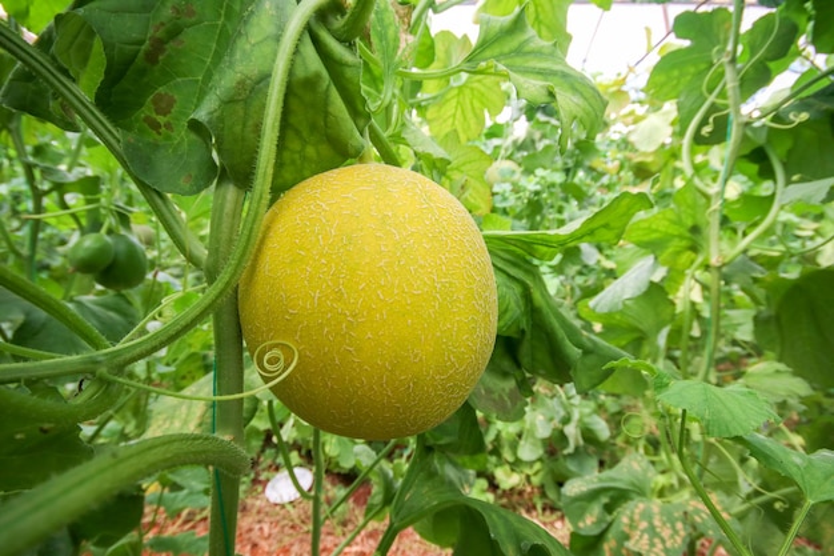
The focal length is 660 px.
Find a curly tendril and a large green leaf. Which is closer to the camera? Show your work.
Curly tendril: pixel (264, 366), depth ≈ 31.4 cm
Large green leaf: pixel (574, 231), depth ≈ 41.1 cm
Depths: 31.4 < 41.1
Answer: curly tendril
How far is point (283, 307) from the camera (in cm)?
30.9
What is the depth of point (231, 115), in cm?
32.1
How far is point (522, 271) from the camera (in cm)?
46.2
